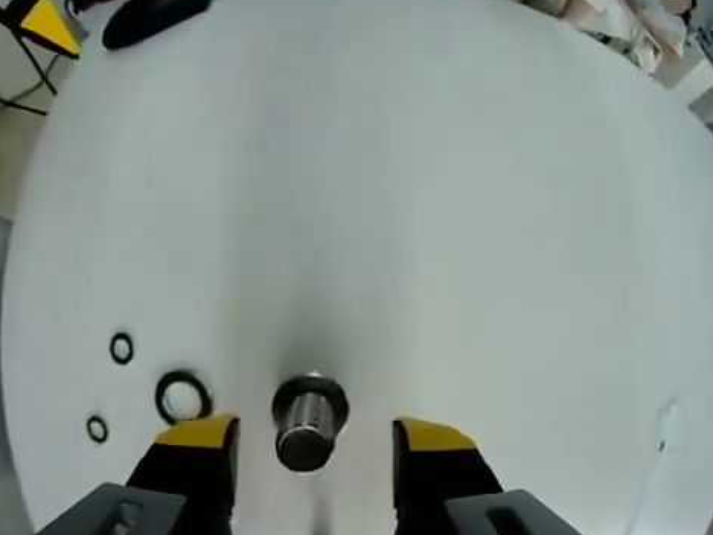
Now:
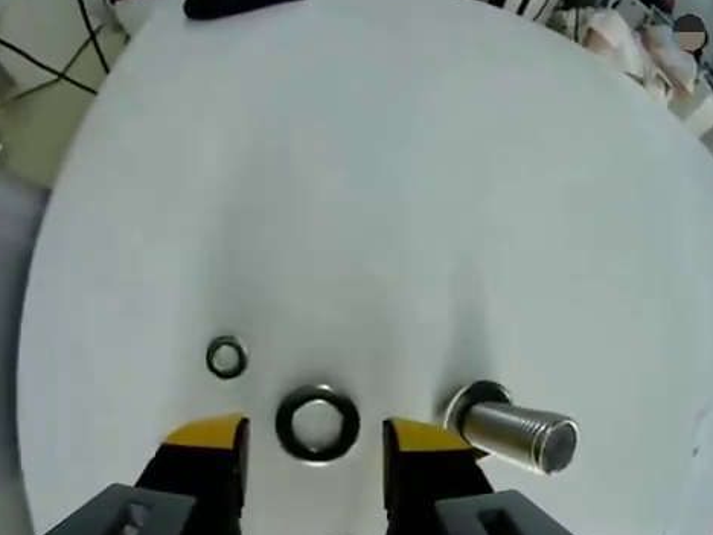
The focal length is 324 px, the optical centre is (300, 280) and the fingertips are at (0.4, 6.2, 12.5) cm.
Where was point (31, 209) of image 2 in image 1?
[1, 242]
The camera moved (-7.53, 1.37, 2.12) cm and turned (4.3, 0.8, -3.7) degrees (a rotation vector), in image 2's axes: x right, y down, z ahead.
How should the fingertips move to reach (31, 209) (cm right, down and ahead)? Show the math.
Same point in image 1: (1, 242)
Lens distortion: too large to triangulate
Depth ≈ 16.2 cm
Right of the camera ≈ -18.7 cm
Down from the camera ≈ -4.9 cm
From the fingertips = (right, down, depth) - fingertips = (-18.7, -4.9, 16.2) - (0.4, 6.2, 12.5) = (-19.1, -11.1, 3.7) cm
Between the fingers? no
